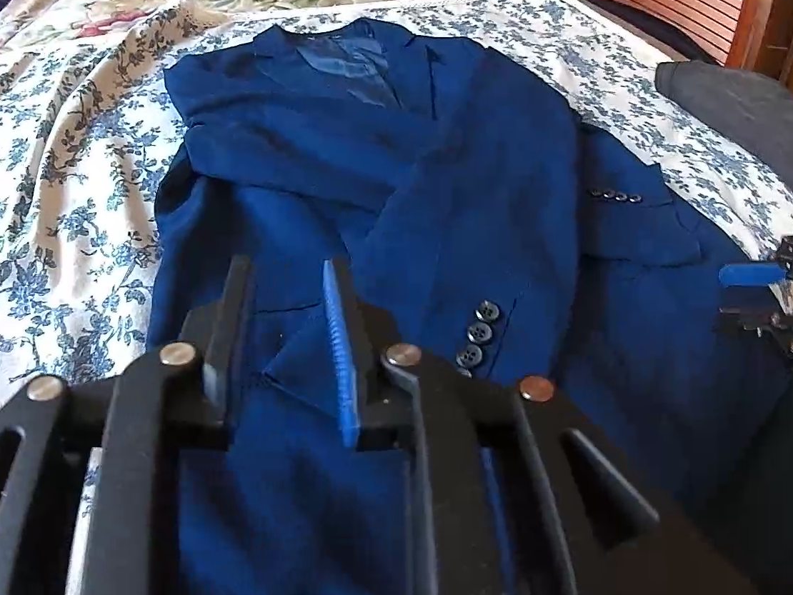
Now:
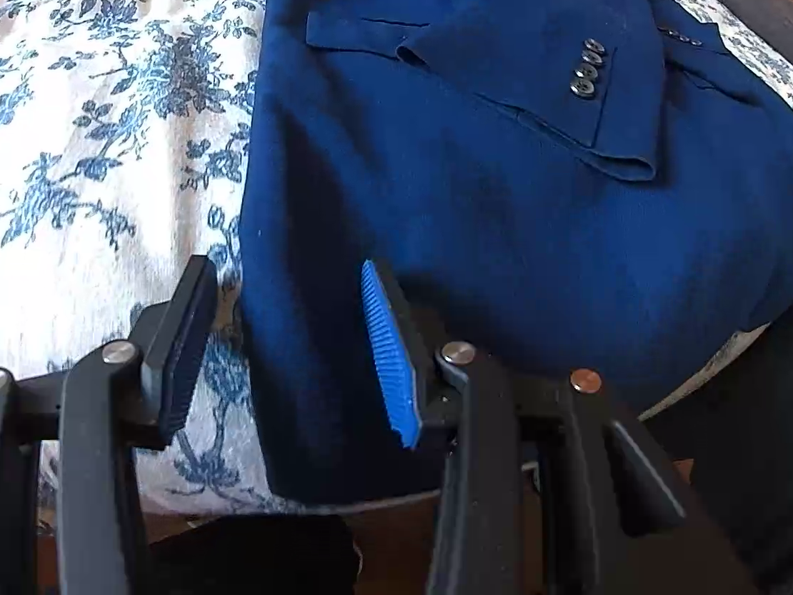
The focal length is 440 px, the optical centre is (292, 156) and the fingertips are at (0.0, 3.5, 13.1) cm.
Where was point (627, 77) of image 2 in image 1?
[522, 331]
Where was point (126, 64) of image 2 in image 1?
[39, 364]
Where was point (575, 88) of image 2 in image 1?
[461, 360]
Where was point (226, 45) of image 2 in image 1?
[119, 351]
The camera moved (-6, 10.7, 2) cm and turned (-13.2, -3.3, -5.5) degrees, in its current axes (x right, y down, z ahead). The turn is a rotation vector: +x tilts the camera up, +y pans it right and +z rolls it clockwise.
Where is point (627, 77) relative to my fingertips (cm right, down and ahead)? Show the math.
In image 1: (522, 331)
Lens distortion: too large to triangulate
Depth ≈ 18.7 cm
Right of the camera ≈ 18.5 cm
Down from the camera ≈ -4.4 cm
From the fingertips = (right, down, depth) − fingertips = (18.5, -4.4, 18.7) − (0.0, 3.5, 13.1) = (18.5, -7.9, 5.6) cm
Between the fingers? no
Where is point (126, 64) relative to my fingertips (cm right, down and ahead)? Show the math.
In image 1: (39, 364)
Lens distortion: too large to triangulate
Depth ≈ 22.0 cm
Right of the camera ≈ -8.9 cm
Down from the camera ≈ -4.9 cm
From the fingertips = (right, down, depth) − fingertips = (-8.9, -4.9, 22.0) − (0.0, 3.5, 13.1) = (-8.9, -8.4, 8.9) cm
Between the fingers? no
